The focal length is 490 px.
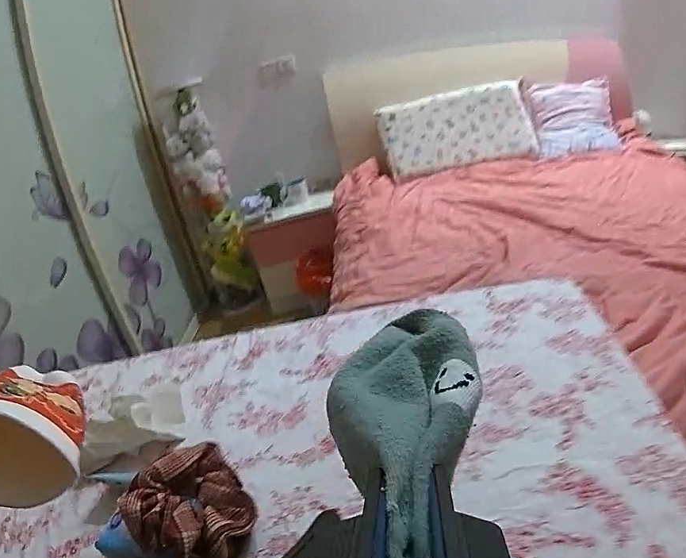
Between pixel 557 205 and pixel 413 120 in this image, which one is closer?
pixel 557 205

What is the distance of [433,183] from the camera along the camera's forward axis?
1913 millimetres

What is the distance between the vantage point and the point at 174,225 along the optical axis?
7.910ft

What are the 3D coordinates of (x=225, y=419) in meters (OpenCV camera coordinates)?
(-0.102, 0.116, 0.399)

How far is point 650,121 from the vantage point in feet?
7.228

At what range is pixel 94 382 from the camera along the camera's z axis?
21.17 inches

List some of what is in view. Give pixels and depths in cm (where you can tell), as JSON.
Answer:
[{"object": "pink bed", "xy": [648, 259], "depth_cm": 102.4}, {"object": "grey-green sock", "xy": [410, 401]}, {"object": "plaid scrunchie", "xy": [189, 508], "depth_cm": 25.4}, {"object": "cup", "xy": [6, 437]}, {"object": "nightstand", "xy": [287, 226], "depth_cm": 215.9}]

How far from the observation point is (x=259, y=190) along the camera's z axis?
2.437 meters

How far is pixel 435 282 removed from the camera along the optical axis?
1128mm

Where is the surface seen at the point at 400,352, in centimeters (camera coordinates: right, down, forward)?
(1.8, 2.3, 15.2)

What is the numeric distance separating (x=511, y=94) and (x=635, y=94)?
2.630 ft

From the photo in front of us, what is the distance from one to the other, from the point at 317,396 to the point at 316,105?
2.121 metres

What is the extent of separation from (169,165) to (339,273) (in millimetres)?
1356

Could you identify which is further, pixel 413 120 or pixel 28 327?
pixel 413 120

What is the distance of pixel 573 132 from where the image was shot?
78.96 inches

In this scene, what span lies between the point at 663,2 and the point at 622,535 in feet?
9.456

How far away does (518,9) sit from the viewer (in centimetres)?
206.6

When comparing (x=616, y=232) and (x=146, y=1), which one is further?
(x=146, y=1)
